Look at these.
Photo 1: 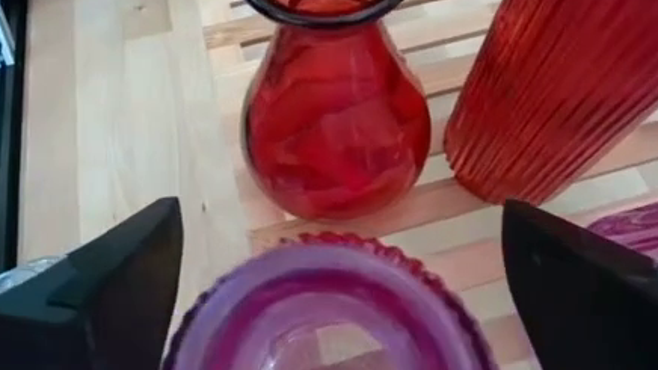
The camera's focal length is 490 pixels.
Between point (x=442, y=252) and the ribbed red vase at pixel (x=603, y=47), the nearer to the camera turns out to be the ribbed red vase at pixel (x=603, y=47).
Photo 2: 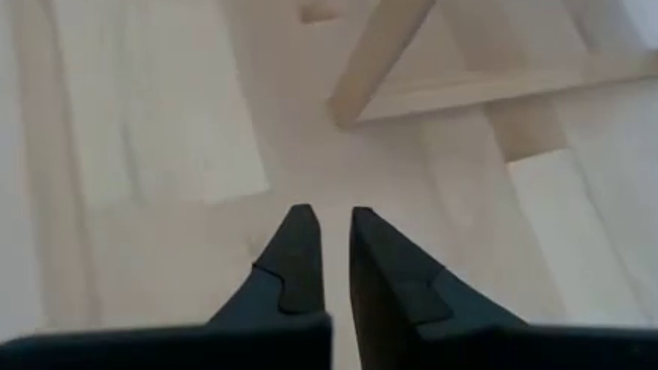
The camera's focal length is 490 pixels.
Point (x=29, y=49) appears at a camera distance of 25.5 cm.
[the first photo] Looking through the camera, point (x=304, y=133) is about 14.1 cm away.
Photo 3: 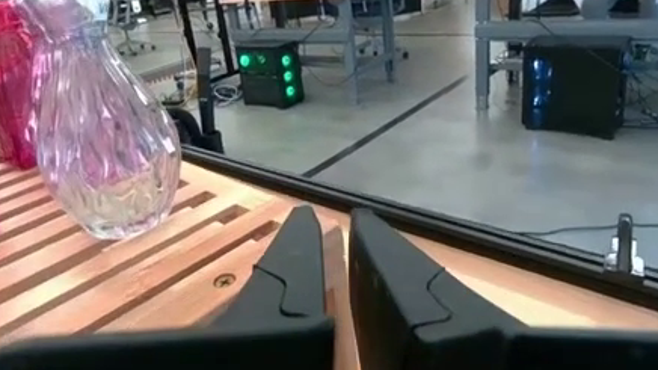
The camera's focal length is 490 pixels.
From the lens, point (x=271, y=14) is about 387.9 cm away.
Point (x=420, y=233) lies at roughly 49.6 cm from the camera.
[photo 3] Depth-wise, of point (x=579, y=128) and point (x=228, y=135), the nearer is point (x=579, y=128).
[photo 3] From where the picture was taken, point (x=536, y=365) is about 4.0 cm away.
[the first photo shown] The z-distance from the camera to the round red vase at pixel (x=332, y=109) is 13.4 cm.
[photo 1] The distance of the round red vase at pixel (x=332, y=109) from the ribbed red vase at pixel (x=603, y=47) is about 7.0 cm.
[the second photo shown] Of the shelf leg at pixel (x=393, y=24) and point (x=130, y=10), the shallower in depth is the shelf leg at pixel (x=393, y=24).
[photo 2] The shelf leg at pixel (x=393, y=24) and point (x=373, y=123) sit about 8.7 cm from each other.
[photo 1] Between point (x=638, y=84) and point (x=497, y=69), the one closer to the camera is point (x=638, y=84).
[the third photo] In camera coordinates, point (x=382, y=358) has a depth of 8.3 cm.
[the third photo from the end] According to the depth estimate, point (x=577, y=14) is 12.3 cm from the camera.
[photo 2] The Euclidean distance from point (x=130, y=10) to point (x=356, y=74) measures 14.1 cm.
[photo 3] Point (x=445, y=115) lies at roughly 309.5 cm from the camera.
